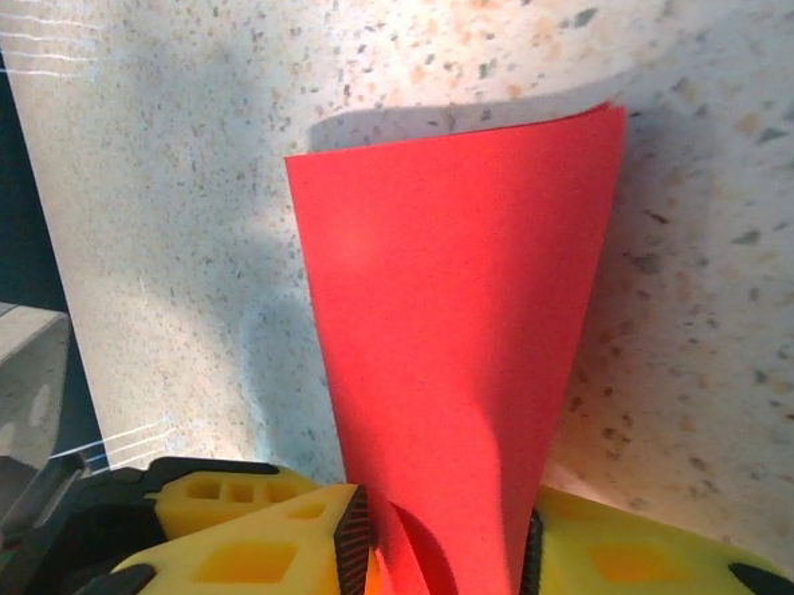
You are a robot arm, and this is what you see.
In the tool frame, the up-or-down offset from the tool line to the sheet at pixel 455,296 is 2.5 cm up.
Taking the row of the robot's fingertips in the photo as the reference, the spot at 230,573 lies below it.
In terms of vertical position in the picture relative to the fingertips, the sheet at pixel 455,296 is further up.
